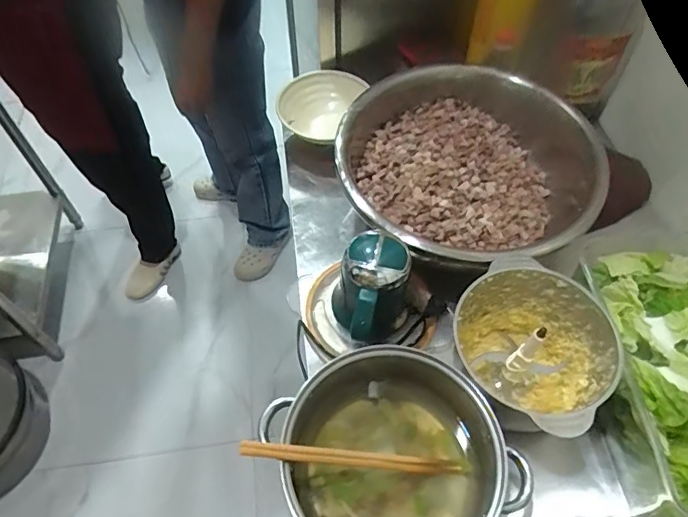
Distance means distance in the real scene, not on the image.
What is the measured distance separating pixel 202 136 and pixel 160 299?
56.9cm

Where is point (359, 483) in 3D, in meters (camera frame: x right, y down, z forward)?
(0.019, 0.265, 0.612)

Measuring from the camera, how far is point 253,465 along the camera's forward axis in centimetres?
135.2

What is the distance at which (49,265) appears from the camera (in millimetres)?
1903

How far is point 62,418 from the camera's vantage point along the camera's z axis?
1.601m

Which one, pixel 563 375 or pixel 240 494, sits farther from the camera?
pixel 240 494

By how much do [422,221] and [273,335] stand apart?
94.0 centimetres

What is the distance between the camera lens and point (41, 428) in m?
1.339

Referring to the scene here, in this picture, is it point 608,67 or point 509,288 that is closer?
point 509,288

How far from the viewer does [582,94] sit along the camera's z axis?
2.951ft

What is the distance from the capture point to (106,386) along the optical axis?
166.0cm

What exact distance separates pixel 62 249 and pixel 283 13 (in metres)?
1.192

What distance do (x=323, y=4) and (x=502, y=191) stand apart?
0.420 metres

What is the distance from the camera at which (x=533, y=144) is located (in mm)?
930

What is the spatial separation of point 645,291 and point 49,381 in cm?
163.4

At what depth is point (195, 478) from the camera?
4.492 feet

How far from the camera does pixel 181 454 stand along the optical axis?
1402 millimetres

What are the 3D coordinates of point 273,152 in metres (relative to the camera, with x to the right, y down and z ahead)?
(-0.191, -0.285, 1.397)

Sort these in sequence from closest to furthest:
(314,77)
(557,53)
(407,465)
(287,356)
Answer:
(407,465)
(557,53)
(314,77)
(287,356)

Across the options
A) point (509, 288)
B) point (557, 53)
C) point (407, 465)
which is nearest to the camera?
point (407, 465)

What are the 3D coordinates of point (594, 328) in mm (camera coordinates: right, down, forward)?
(307, 85, 635)

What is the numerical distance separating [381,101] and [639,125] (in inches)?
18.39

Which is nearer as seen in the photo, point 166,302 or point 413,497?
point 413,497
